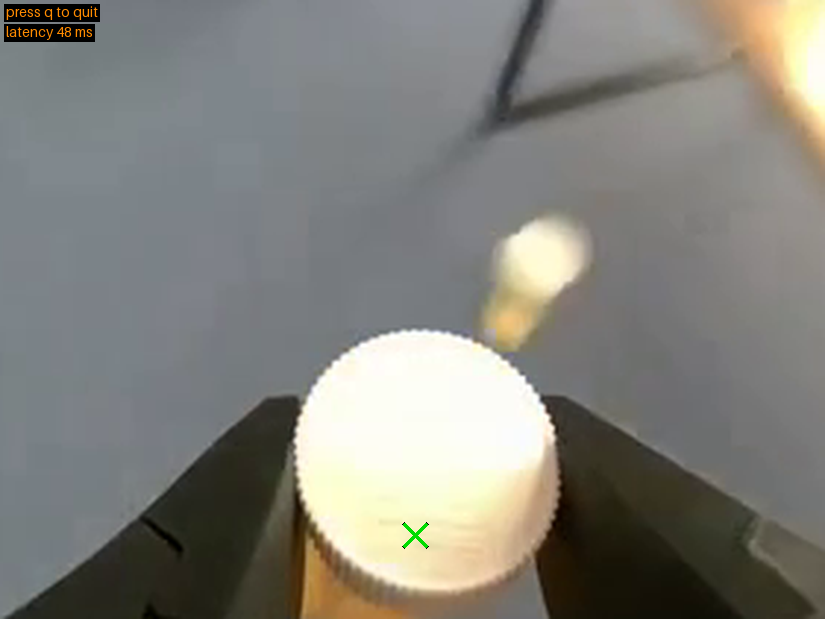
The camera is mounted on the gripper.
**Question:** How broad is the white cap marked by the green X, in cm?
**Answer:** 2.6 centimeters.

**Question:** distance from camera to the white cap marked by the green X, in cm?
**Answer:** 8.6 centimeters.

